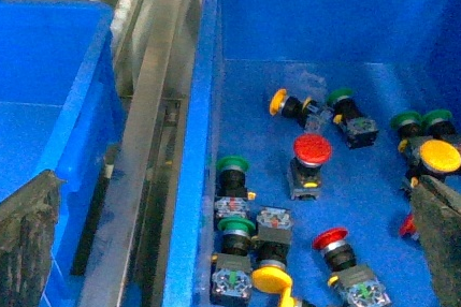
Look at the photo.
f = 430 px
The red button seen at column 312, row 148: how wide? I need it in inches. 1.6 in
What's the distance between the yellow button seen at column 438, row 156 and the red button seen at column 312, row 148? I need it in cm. 13.9 cm
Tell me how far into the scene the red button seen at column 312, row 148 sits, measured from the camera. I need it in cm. 47.3 cm
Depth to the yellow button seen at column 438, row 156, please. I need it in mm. 467 mm
